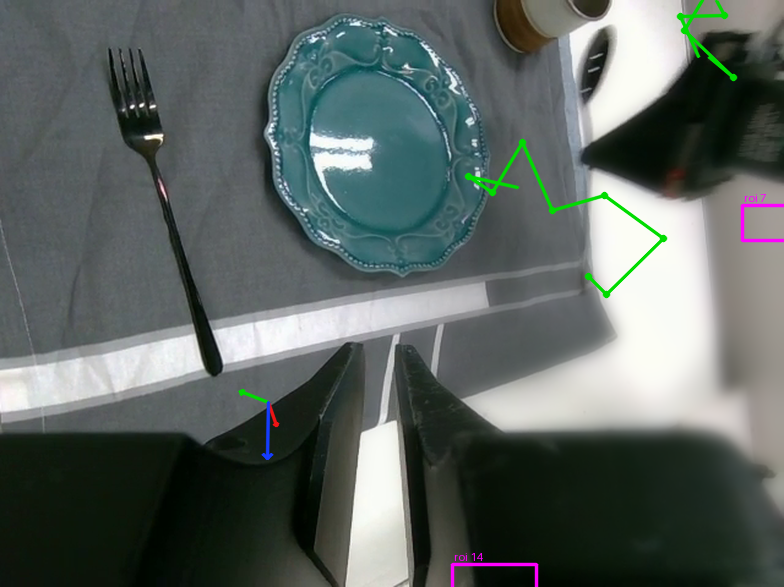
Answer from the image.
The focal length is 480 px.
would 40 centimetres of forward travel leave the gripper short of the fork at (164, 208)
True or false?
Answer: false
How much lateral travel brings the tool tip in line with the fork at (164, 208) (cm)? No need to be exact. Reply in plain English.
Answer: From here, 14 centimetres to the left.
